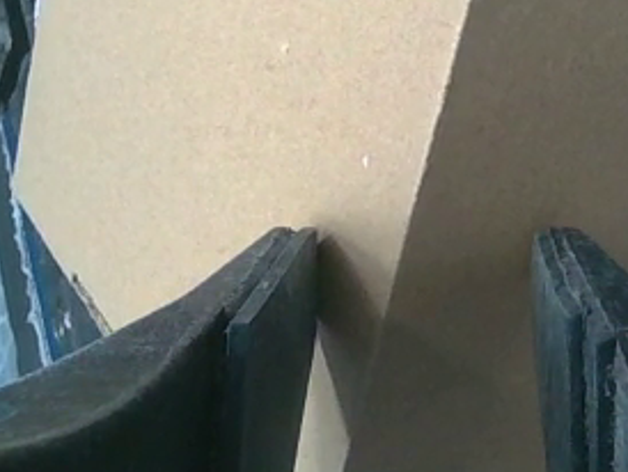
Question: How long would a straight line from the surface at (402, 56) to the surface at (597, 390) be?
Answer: 2.3 in

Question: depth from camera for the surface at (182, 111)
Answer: 7.4 in

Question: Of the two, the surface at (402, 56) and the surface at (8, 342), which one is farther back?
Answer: The surface at (8, 342)

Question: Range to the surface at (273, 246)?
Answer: 5.3 in

